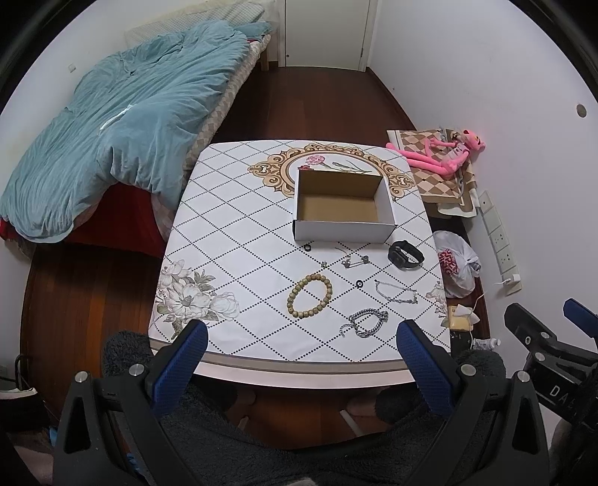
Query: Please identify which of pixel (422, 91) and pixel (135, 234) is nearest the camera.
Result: pixel (135, 234)
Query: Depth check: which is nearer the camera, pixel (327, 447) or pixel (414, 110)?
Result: pixel (327, 447)
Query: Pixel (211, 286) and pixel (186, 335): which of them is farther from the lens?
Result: pixel (211, 286)
